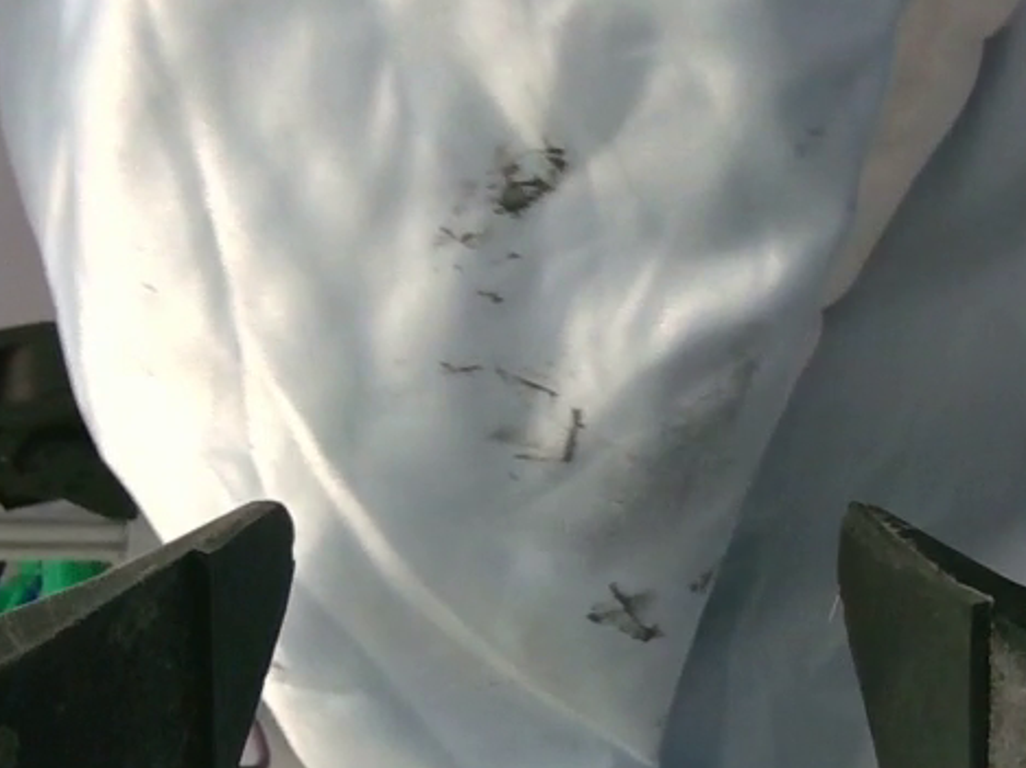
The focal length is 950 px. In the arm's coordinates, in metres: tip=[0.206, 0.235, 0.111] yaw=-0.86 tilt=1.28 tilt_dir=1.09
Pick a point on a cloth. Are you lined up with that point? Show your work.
Cloth: at (442, 136)
Spot straight below the gripper: (595, 528)
Offset right in the image: about 0.003 m
Offset up in the image: about 0.058 m
Image right, in the arm's axes = (cos(yaw), sin(yaw)) = (cos(-0.86), sin(-0.86)) = (0.652, -0.758)
Image up, in the arm's axes = (-sin(yaw), cos(yaw)) = (0.758, 0.652)
Move = offset right * image right + offset up * image up = 0.003 * (0.652, -0.758) + 0.058 * (0.758, 0.652) = (0.046, 0.036) m
Target = tip + move = (0.206, 0.235) + (0.046, 0.036) = (0.252, 0.271) m
Length of the move = sqrt(0.046^2 + 0.036^2) = 0.058 m
Lined up (within 0.02 m)? 0.058 >= 0.02, so no
